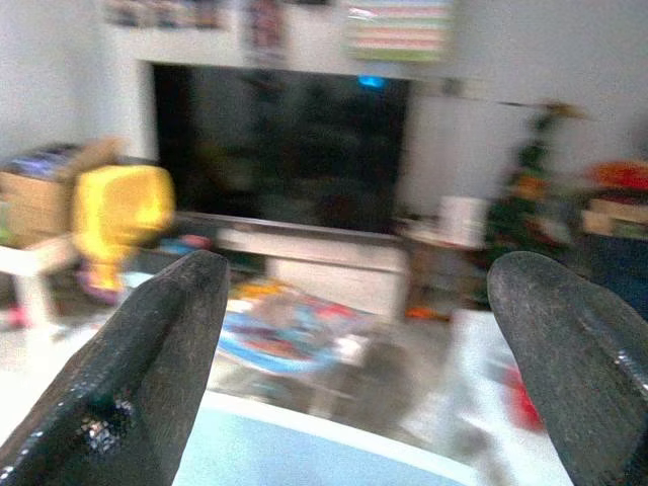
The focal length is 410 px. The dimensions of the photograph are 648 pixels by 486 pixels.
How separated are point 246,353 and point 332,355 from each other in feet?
0.673

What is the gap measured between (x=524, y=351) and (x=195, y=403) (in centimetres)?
6.8

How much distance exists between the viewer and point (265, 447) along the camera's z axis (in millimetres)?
427

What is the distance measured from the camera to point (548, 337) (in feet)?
0.252

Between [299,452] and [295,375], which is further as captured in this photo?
[295,375]

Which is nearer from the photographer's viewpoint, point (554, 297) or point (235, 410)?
point (554, 297)

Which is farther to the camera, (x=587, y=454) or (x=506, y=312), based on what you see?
(x=506, y=312)

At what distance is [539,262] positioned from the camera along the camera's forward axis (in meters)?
0.089

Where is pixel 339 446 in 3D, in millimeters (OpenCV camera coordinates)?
(14, 205, 404)

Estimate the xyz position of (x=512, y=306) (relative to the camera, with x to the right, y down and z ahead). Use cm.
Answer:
(4.1, 1.5, 8.9)

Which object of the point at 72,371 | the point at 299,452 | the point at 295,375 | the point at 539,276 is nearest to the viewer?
the point at 72,371

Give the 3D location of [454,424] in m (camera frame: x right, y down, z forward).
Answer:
(0.315, 0.455, 0.996)

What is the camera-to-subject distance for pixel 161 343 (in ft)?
0.209

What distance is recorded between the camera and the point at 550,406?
78mm

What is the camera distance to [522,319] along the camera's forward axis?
0.085m

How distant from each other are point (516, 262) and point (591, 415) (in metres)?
0.035

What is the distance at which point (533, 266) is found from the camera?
8.8 centimetres

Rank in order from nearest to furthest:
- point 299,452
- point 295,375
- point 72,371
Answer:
point 72,371, point 299,452, point 295,375

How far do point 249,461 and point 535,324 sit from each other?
1.436 ft

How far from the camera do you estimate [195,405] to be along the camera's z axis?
3.17 inches

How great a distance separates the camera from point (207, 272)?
3.38 inches
